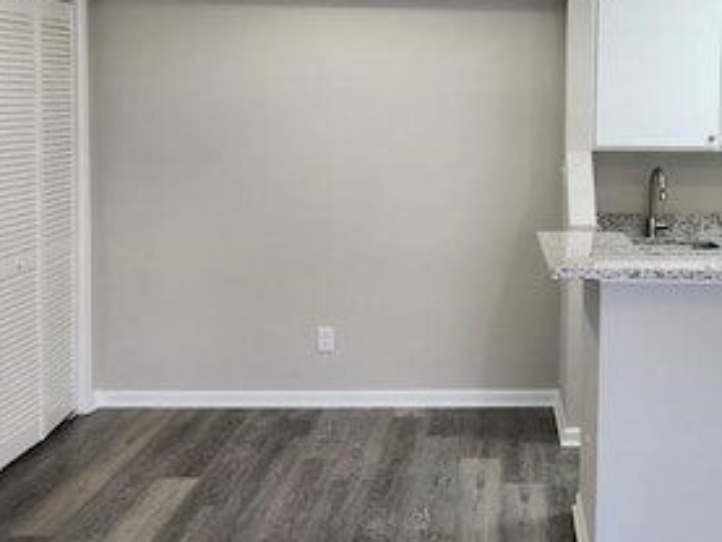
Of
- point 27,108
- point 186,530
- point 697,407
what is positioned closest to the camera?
point 697,407

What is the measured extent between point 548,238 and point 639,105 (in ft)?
4.46

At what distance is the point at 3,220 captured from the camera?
173 inches

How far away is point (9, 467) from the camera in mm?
4605

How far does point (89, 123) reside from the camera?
5.13 m

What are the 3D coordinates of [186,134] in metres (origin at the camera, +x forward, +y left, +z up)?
(5.12, 0.82, 0.67)

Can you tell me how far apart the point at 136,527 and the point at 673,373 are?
2.04 meters

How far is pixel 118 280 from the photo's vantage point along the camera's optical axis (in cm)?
529

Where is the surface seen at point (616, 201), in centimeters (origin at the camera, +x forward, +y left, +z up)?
(502, -129, 35)

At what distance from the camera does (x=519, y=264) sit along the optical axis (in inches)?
197

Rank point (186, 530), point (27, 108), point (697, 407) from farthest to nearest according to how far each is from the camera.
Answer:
point (27, 108)
point (186, 530)
point (697, 407)

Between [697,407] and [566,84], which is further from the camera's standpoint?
[566,84]

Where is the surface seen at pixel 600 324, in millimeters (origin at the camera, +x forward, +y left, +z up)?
(3053, -729, -164)

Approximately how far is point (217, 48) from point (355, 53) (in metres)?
0.66

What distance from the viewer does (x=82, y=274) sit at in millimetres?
5200

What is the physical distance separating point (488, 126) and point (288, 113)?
97 cm

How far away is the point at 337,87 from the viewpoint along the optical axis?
499 centimetres

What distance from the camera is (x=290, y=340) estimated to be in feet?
17.2

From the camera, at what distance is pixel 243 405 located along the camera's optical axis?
530 centimetres

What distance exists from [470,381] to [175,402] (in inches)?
57.6

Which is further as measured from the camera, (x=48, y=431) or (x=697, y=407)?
(x=48, y=431)

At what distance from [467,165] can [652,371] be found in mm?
2152
